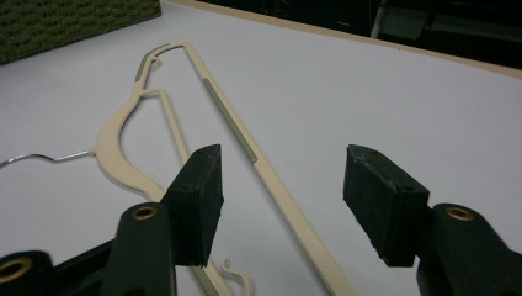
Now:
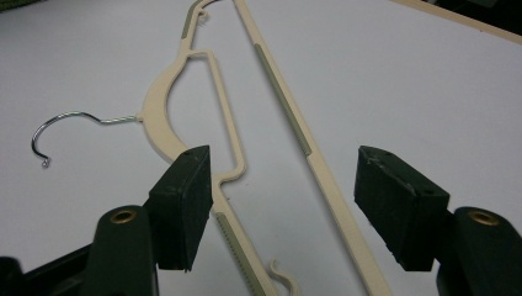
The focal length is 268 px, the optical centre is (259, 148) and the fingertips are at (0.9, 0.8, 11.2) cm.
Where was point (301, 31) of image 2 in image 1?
[245, 65]
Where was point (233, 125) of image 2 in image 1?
[184, 148]
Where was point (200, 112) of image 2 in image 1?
[153, 141]
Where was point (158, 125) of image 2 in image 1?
[112, 156]
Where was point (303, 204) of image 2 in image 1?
[254, 205]
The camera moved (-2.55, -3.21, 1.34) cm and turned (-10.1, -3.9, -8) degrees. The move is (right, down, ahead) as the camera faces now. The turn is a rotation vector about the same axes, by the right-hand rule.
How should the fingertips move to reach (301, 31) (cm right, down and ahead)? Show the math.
Same point in image 1: (245, 65)
Lens distortion: small
Without the rotation = (245, 65) rotated by (10.1, 3.9, 8) degrees = (279, 10)
Shift in x = 279 - 301 = -22 px
Pixels from centre = 279 - 259 = 20 px
Depth = (focal length · move right - pixels from centre · move ahead) / shift = (268 · (-2.55) - 20 · 1.34) / (-22) = (-683.4 - 26.8) / (-22) = -710.2 / (-22) = 32.3 cm
Right of the camera = (x - centre x) · depth / focal length = (301 - 259) · 32.3 / 268 = 5.1 cm
Down from the camera = (y - centre y) · depth / focal length = (31 - 148) · 32.3 / 268 = -14.1 cm
Offset = (right, down, depth) - fingertips = (5.1, -14.1, 32.3) - (0.9, 0.8, 11.2) = (4.2, -14.9, 21.1) cm
Is that point where the fingertips would close? no
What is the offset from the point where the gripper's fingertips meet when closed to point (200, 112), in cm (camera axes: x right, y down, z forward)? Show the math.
Same point in image 1: (153, 141)
Lens distortion: small
Without the rotation = (153, 141) rotated by (10.1, 3.9, 8) degrees = (177, 80)
Shift in y = 80 - 112 = -32 px
Pixels from centre = 80 - 148 = -68 px
Depth = (focal length · move down - pixels from centre · move ahead) / shift = (268 · (-3.21) - (-68) · 1.34) / (-32) = (-860.28 - (-91.12)) / (-32) = -769.16 / (-32) = 24.0 cm
Right of the camera = (x - centre x) · depth / focal length = (200 - 259) · 24.0 / 268 = -5.3 cm
Down from the camera = (y - centre y) · depth / focal length = (112 - 148) · 24.0 / 268 = -3.2 cm
Offset = (right, down, depth) - fingertips = (-5.3, -3.2, 24.0) - (0.9, 0.8, 11.2) = (-6.2, -4.0, 12.8) cm
Is that point where the fingertips would close? no
